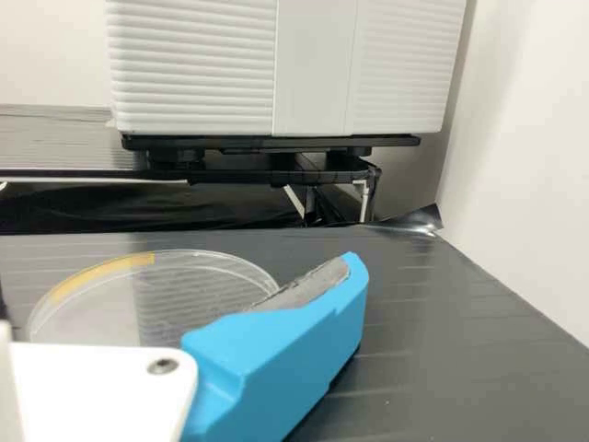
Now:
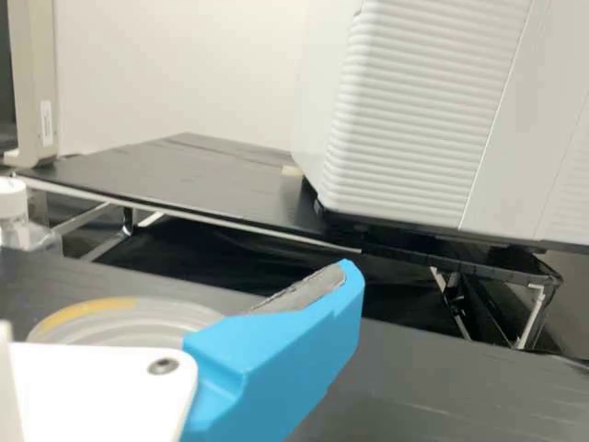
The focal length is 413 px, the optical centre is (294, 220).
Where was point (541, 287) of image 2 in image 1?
[364, 182]
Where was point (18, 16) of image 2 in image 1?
out of view
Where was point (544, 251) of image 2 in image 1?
[368, 152]
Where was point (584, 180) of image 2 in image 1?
[377, 67]
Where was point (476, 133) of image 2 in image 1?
[262, 27]
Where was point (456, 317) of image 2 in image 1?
hidden
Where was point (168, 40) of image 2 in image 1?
out of view
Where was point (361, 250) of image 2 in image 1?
[187, 181]
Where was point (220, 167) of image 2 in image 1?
[27, 129]
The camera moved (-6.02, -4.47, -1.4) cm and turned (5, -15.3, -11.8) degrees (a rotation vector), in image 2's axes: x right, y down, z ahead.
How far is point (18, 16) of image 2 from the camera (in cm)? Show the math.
Match in image 1: out of view, so can't triangulate
Depth by eye ≈ 43.7 cm
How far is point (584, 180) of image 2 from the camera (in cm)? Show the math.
Match in image 1: (377, 67)
Lens distortion: small
Without the rotation = (377, 67) rotated by (-5, 15.3, 11.8) degrees = (526, 126)
Disparity in x = 526 − 584 = -58 px
Pixels from centre = 526 − 294 = 232 px
Depth = (focal length × move right − pixels from centre × move ahead) ÷ disparity = (413 × (-6.02) − 232 × (-1.4)) ÷ (-58) = (-2486.26 − (-324.8)) ÷ (-58) = -2161.46 ÷ (-58) = 37.3 cm
